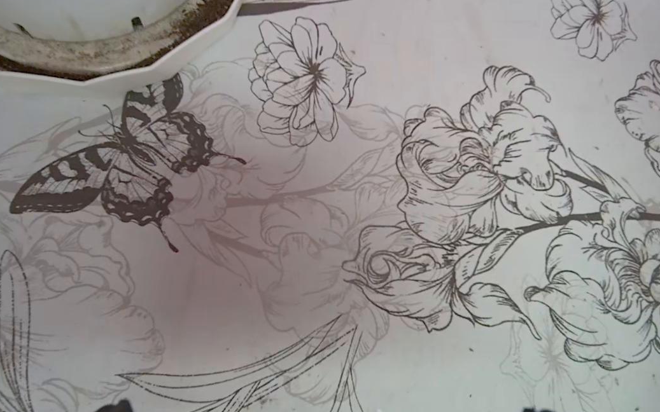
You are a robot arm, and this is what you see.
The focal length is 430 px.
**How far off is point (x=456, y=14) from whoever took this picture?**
The distance from the camera to point (x=456, y=14) is 232 millimetres.

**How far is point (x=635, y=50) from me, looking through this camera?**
The distance between the lens and point (x=635, y=50) is 247 millimetres.

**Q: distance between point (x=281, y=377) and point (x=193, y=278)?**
Point (x=281, y=377) and point (x=193, y=278) are 52 millimetres apart.

